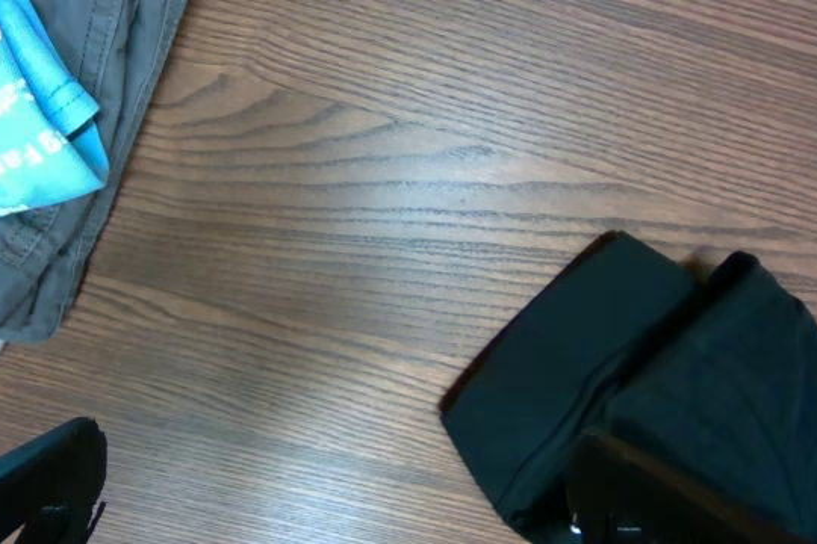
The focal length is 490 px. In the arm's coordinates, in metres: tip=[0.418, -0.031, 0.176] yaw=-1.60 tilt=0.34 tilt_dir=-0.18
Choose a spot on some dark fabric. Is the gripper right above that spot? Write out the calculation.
Dark fabric: at (663, 360)
Spot straight below the gripper: (321, 294)
Gap right in the picture ≈ 0.187 m
Gap up in the picture ≈ -0.033 m
Picture right, in the arm's axes = (cos(yaw), sin(yaw)) = (cos(-1.60), sin(-1.60)) = (-0.029, -1.000)
Picture up, in the arm's axes = (-sin(yaw), cos(yaw)) = (1.000, -0.029)
Move = gap right × picture right + gap up × picture up = 0.187 × (-0.029, -1.000) + (-0.033) × (1.000, -0.029) = (-0.038, -0.186) m
New position = tip + move = (0.418, -0.031) + (-0.038, -0.186) = (0.380, -0.217) m
Length of the move = √((-0.038)² + (-0.186)²) = 0.190 m
Lined up (within 0.02 m)? 0.190 ≥ 0.02, so no
